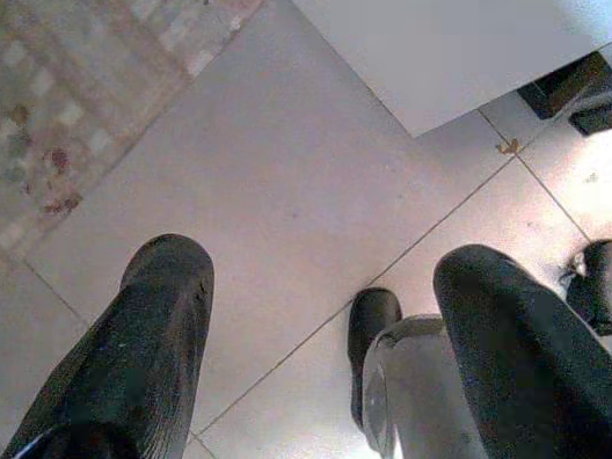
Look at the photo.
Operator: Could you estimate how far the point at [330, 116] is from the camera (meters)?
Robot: That's 0.612 meters.
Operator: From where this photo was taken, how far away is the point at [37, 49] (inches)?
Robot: I'd estimate 24.4 inches.
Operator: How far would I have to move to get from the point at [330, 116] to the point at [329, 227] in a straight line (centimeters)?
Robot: I get 14.3 centimeters.
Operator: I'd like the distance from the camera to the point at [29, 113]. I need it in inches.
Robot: Roughly 24.6 inches from the viewpoint.
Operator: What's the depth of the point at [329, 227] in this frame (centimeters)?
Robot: 62.1 centimeters.
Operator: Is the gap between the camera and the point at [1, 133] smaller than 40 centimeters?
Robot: no
